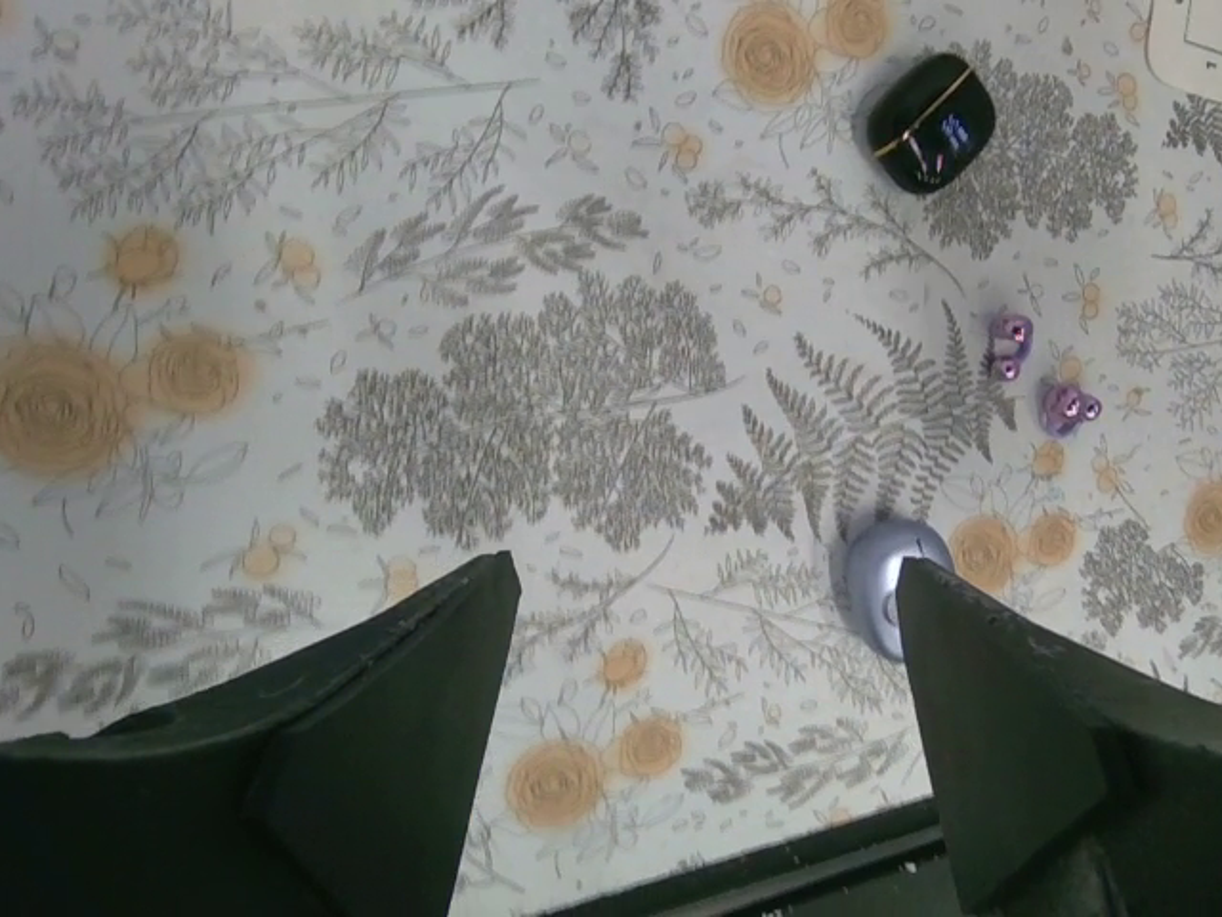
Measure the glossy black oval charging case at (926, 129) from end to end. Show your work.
True size ≈ 5.1 cm
Endpoints: (883, 165), (980, 85)
Size in the image = √((980 - 883)² + (165 - 85)²) = 126 px
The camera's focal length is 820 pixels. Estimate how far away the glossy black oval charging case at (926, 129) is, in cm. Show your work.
Depth = focal length · true size / size in the image = 820 · 5.1 / 126 = 33.2 cm
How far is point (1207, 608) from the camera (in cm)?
44.0
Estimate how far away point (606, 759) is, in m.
0.339
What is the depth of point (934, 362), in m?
0.364
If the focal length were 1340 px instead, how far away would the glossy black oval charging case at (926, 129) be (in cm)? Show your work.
Depth = focal length · true size / size in the image = 1340 · 5.1 / 126 = 54.2 cm
